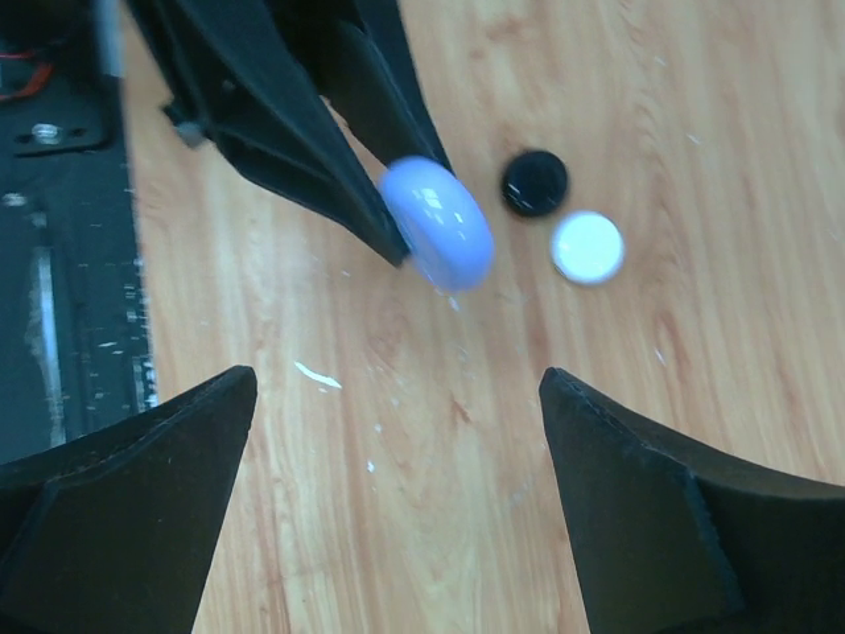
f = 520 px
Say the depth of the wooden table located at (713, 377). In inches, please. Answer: 14.4
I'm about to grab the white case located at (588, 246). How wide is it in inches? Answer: 1.9
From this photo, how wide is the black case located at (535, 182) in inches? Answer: 1.8
